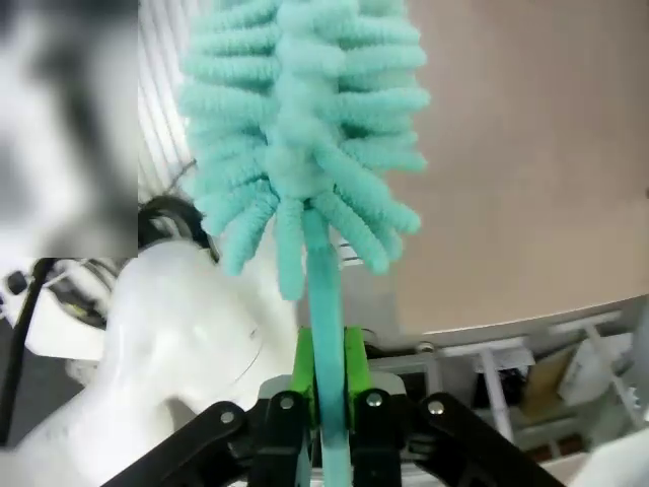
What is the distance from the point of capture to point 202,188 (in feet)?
0.341

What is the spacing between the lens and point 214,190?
10.4 centimetres

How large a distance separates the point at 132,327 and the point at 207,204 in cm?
21.9

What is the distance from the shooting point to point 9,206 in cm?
60.3

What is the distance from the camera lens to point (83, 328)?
744 mm

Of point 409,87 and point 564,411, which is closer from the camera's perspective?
point 409,87

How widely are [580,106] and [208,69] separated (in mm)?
469

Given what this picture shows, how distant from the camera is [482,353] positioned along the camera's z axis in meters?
1.582

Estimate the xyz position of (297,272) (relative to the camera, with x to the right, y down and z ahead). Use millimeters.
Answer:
(-7, 6, 100)

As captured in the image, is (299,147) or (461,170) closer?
(299,147)

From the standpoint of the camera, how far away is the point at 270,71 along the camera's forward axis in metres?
0.088

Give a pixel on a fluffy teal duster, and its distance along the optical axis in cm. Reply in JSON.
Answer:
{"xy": [299, 132], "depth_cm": 8.6}

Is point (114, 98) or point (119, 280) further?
point (114, 98)

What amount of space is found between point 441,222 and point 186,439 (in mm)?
437

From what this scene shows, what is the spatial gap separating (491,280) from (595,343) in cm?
143.6

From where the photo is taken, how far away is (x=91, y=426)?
0.247 meters

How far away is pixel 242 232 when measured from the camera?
103 millimetres

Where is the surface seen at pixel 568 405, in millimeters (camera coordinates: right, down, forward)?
(1515, 955, 1779)
